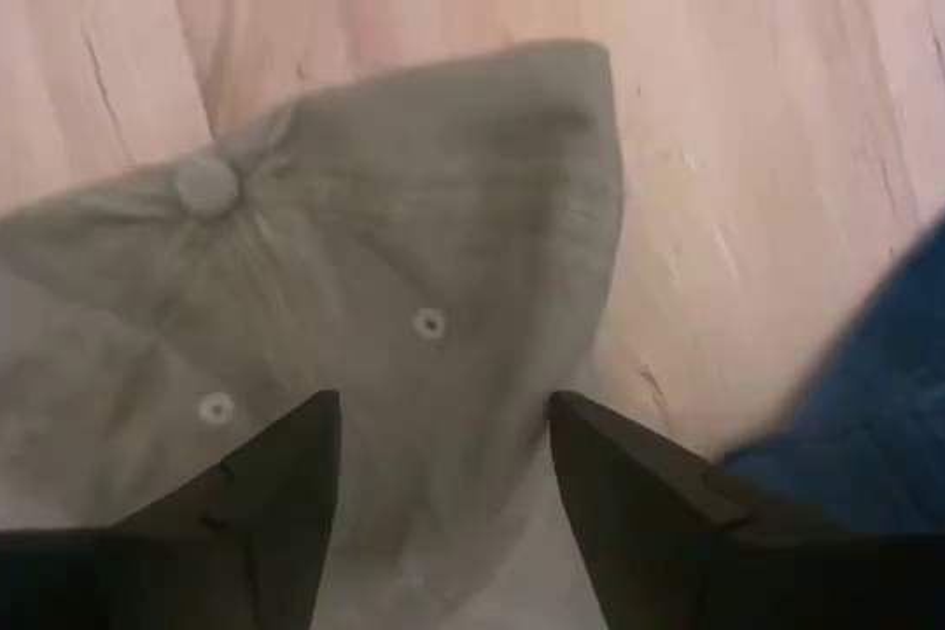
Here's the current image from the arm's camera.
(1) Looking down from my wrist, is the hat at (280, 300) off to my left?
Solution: yes
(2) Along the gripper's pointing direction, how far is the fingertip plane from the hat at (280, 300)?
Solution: approx. 5.3 cm
